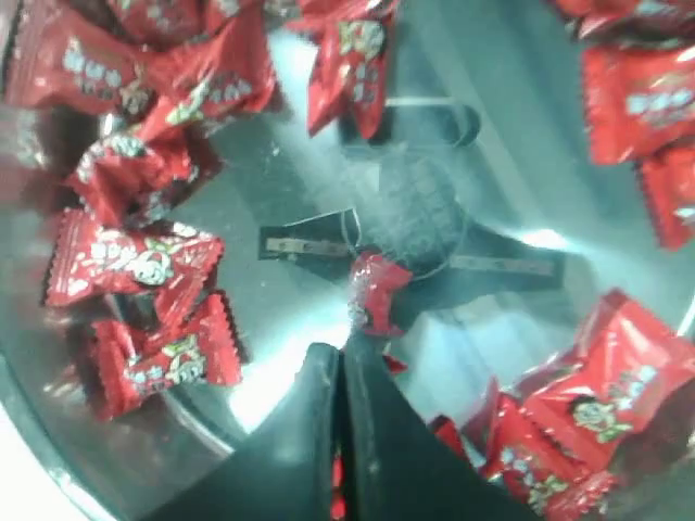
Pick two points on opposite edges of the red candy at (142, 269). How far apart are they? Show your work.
Actual size ≈ 4.4 cm
Edges: (56, 254), (205, 280)
Size in pixels = √((205 - 56)² + (280 - 254)²) = 151 px
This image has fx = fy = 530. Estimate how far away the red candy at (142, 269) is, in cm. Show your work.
Depth = focal length · actual size / size in pixels = 530 · 4.4 / 151 = 15.4 cm
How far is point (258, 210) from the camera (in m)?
0.17
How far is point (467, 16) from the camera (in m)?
0.15
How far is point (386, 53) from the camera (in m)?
0.14
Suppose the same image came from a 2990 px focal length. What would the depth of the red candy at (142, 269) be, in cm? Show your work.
Depth = focal length · actual size / size in pixels = 2990 · 4.4 / 151 = 87.1 cm
